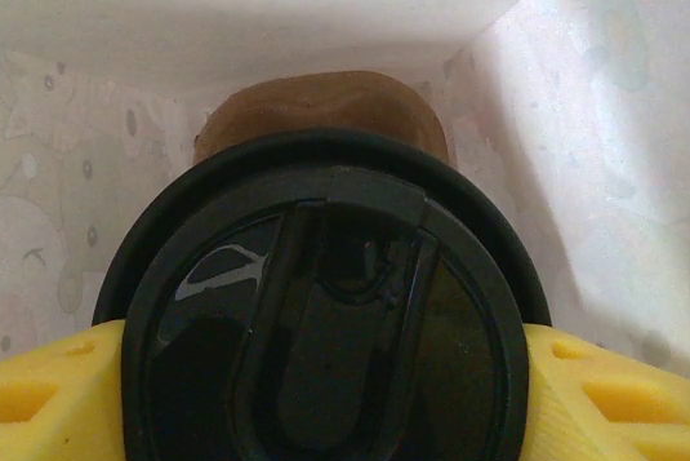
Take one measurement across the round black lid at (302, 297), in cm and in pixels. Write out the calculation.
Physical size ≈ 8.2 cm
Edges: (99, 298), (542, 296)
Apparent size = √((542 − 99)² + (298 − 296)²) = 443 px
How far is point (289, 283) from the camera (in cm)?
8.4
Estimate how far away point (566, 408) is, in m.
0.067
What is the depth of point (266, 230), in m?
0.086
